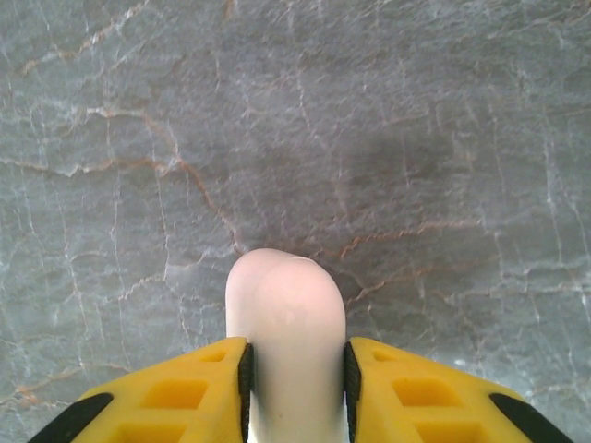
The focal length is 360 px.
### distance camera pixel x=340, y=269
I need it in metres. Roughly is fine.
~0.11 metres

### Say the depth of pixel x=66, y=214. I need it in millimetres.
~139 millimetres

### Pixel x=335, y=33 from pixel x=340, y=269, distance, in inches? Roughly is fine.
~3 inches

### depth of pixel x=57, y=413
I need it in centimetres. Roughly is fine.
~15 centimetres

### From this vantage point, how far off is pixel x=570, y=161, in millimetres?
~95 millimetres

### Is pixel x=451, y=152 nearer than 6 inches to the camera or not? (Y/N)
Y

